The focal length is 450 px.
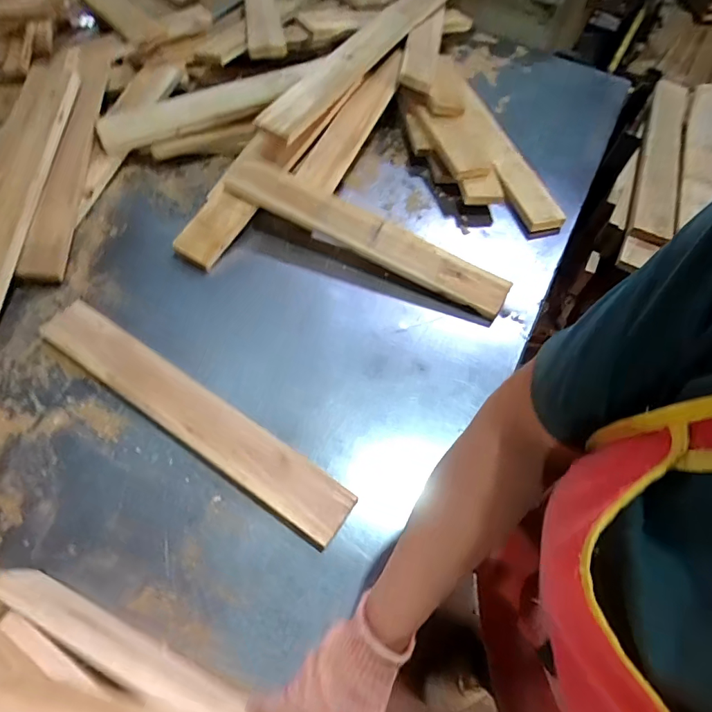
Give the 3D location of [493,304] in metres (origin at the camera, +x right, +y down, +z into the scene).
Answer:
(0.219, -0.083, 0.722)

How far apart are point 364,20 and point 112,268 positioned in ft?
2.653

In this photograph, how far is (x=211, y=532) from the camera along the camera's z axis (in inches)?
21.17

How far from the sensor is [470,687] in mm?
1033

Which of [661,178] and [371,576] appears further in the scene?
[661,178]

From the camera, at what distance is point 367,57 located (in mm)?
896

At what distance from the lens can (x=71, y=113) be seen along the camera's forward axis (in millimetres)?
811

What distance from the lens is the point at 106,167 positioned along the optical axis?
834 mm

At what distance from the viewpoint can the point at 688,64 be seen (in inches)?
80.80

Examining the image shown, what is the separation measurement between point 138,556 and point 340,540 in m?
0.230

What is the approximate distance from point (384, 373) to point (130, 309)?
407 mm

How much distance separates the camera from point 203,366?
2.147ft

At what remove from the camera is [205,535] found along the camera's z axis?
0.536 meters

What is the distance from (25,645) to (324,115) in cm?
84.0

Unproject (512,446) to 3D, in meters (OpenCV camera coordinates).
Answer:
(0.118, 0.068, 0.341)

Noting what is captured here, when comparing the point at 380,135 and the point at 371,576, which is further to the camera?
the point at 380,135

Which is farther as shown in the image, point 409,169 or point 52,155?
point 409,169

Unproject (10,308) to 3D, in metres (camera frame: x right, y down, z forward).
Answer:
(-0.534, -0.073, 0.706)

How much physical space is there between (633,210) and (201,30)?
108.5 cm

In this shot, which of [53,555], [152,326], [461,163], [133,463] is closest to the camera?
[53,555]

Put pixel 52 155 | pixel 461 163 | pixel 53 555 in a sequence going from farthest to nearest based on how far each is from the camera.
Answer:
pixel 461 163
pixel 52 155
pixel 53 555

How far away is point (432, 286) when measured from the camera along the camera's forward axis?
0.742 m

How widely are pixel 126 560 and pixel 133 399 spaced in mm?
197
